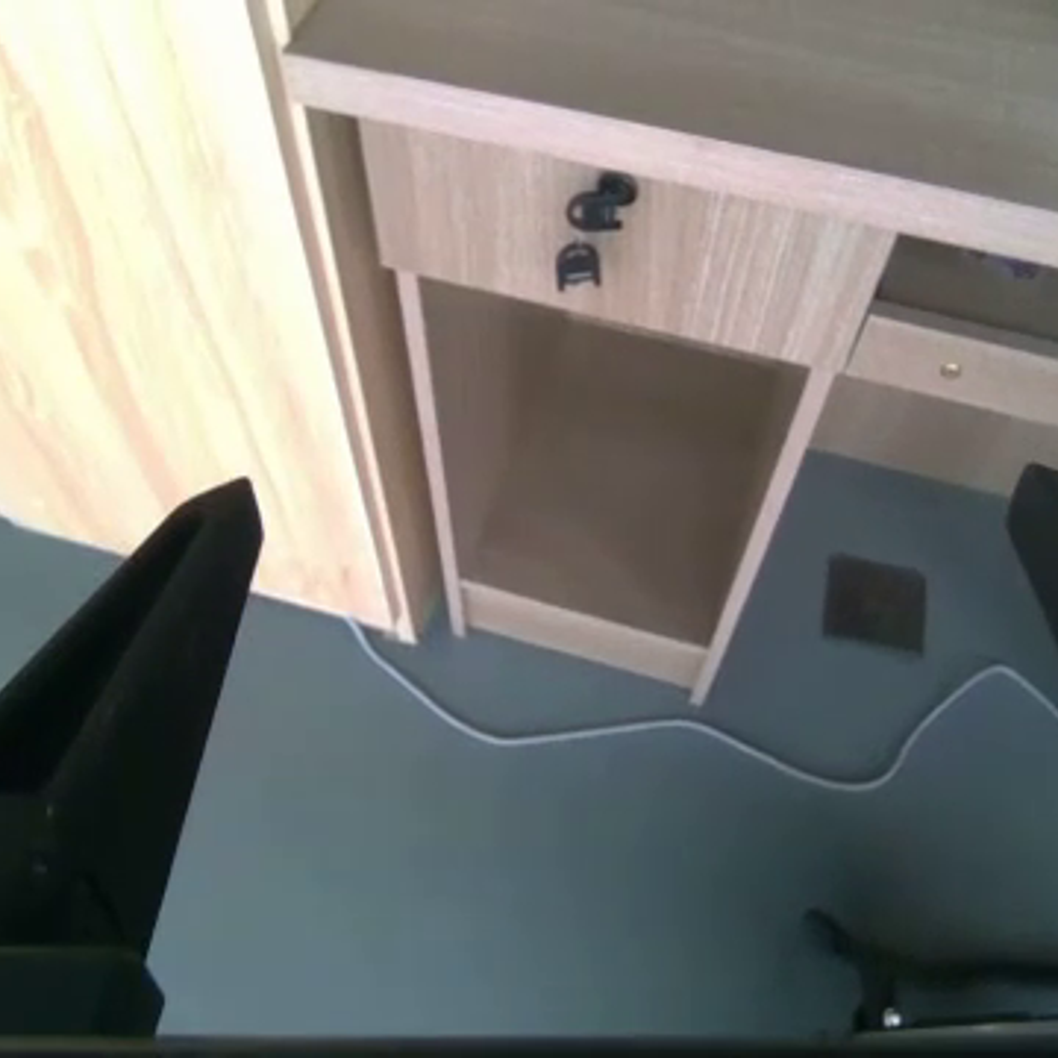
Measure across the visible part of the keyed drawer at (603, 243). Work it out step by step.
Physical size ≈ 29.7 cm
Edges: (370, 191), (866, 303)
Size in pixels = √((866 - 370)² + (303 - 191)²) = 508 px
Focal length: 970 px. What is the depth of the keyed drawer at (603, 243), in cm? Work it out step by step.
Distance from the camera = focal length · physical size / size in pixels = 970 · 29.7 / 508 = 56.7 cm
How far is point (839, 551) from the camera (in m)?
1.21
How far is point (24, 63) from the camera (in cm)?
54.2
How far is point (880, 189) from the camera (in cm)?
46.6
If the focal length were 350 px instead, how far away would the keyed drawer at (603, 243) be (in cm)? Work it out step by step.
Distance from the camera = focal length · physical size / size in pixels = 350 · 29.7 / 508 = 20.5 cm
